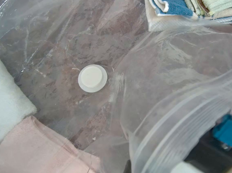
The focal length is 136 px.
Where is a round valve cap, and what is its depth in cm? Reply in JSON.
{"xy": [92, 78], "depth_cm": 27.1}
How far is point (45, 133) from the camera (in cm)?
24.8
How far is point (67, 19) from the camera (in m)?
0.30
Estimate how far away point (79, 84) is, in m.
0.27
